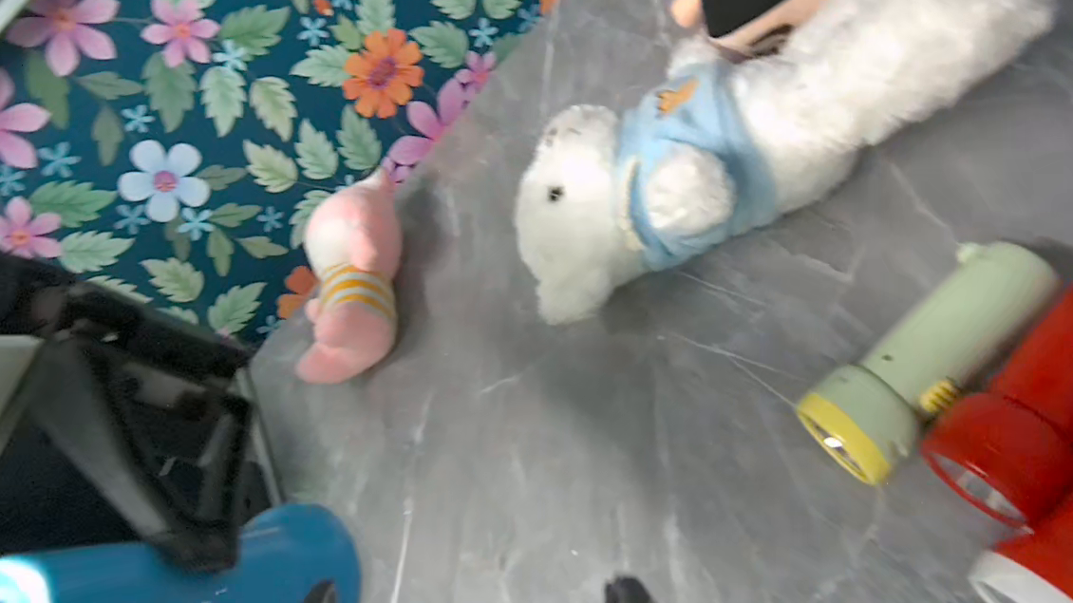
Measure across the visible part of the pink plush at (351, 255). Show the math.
Real size ≈ 17.8 cm
Edges: (344, 378), (356, 183)
Size in pixels = √((356 - 344)² + (378 - 183)²) = 195 px
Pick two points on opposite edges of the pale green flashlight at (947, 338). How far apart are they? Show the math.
Real size ≈ 12.4 cm
Edges: (829, 453), (1035, 254)
Size in pixels = √((1035 - 829)² + (453 - 254)²) = 286 px
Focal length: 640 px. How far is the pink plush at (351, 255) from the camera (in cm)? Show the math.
Distance from the camera = focal length × real size / size in pixels = 640 × 17.8 / 195 = 58.4 cm
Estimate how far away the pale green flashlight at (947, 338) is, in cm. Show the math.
Distance from the camera = focal length × real size / size in pixels = 640 × 12.4 / 286 = 27.7 cm
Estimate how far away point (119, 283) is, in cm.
69.8
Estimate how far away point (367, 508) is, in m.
0.503
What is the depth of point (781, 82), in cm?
35.0
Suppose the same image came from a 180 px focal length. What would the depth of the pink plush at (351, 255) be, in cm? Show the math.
Distance from the camera = focal length × real size / size in pixels = 180 × 17.8 / 195 = 16.4 cm
